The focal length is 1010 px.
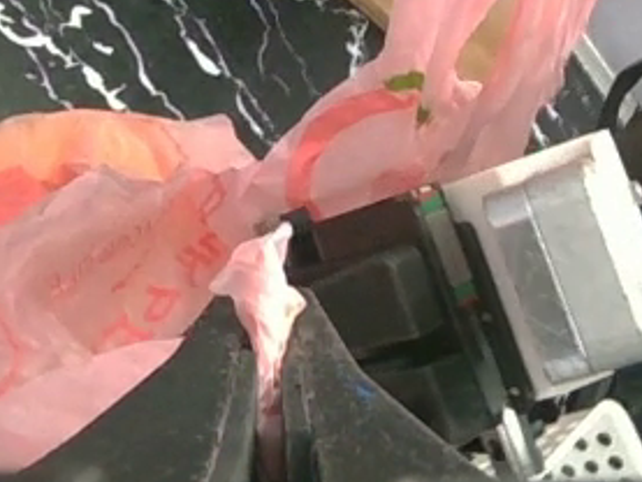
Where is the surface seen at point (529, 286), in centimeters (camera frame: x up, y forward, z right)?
(-0.9, 21.0, 4.3)

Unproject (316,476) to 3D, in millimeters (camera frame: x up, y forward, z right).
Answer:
(-18, 79, 0)

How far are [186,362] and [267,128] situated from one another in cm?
46.9

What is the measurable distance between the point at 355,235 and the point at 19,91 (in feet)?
0.87

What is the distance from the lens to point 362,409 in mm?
95

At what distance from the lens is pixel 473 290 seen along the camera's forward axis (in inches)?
9.76

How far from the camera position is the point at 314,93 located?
1.981 feet

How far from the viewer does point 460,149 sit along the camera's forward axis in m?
0.24

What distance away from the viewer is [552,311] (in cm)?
20.8

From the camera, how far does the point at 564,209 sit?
0.20 m

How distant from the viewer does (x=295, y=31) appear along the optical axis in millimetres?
609

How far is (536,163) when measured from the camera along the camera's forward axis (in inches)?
8.60

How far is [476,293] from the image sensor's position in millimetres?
247

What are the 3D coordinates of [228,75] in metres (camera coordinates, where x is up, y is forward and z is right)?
(0.094, 0.560, -0.052)
